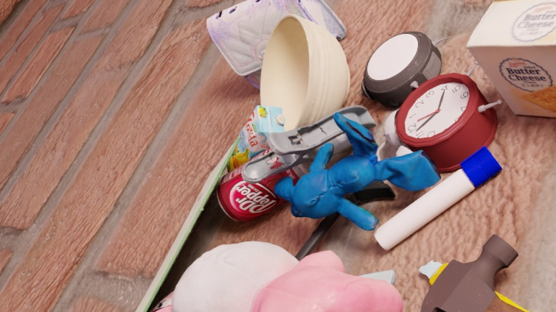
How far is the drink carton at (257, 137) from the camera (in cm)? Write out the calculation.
Edges: (270, 106), (230, 171)
Real size across the line of sight ~ 9.3 cm
Apparent size = sqrt((270 - 230)**2 + (171 - 106)**2) = 76 px
Focal length ~ 680 px
Depth = focal length * real size / apparent size = 680 * 9.3 / 76 = 83.2 cm
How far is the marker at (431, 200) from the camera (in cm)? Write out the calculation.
Edges: (379, 243), (494, 157)
Real size across the line of sight ~ 13.6 cm
Apparent size = sqrt((494 - 379)**2 + (243 - 157)**2) = 144 px
Depth = focal length * real size / apparent size = 680 * 13.6 / 144 = 64.2 cm
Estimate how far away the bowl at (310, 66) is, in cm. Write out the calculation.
Edges: (294, 15), (294, 129)
Real size across the line of sight ~ 13.9 cm
Apparent size = 129 - 15 = 114 px
Depth = focal length * real size / apparent size = 680 * 13.9 / 114 = 82.9 cm
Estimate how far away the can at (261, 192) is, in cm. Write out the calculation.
Edges: (221, 209), (307, 158)
Real size across the line of sight ~ 11.6 cm
Apparent size = sqrt((307 - 221)**2 + (209 - 158)**2) = 100 px
Depth = focal length * real size / apparent size = 680 * 11.6 / 100 = 78.9 cm
